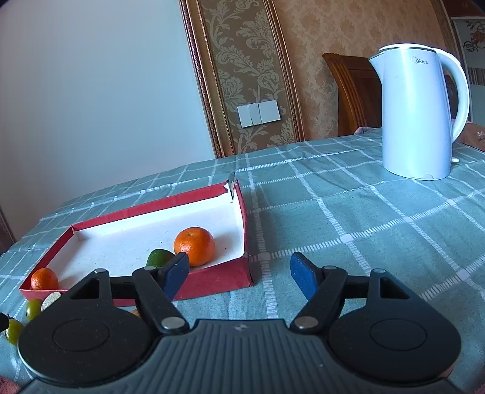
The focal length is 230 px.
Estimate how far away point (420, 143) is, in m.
0.276
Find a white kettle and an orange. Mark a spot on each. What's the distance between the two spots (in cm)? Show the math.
White kettle: at (418, 112), depth: about 25.9 cm
Orange: at (194, 245), depth: about 22.3 cm
Gap across the image: about 38.3 cm
Depth gap = 25.9 - 22.3 = 3.6 cm
Distance = sqrt(gap across the image^2 + depth gap^2) = sqrt(38.3^2 + 3.6^2) = 38.5 cm
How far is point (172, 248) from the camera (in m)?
0.279
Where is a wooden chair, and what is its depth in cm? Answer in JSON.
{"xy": [354, 94], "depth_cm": 89.8}
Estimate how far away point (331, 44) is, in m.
0.909
